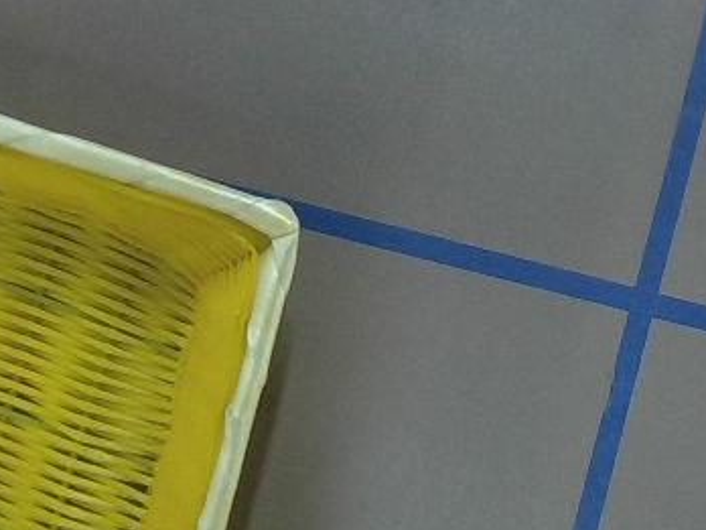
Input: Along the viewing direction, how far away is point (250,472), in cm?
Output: 37.8cm or so.
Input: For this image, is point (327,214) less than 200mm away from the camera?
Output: no
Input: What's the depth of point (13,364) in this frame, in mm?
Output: Depth: 380mm.
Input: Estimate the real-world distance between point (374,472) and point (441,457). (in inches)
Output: Around 1.1in.
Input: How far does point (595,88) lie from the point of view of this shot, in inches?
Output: It's 14.9in away.
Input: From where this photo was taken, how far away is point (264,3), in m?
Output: Maybe 0.388m.
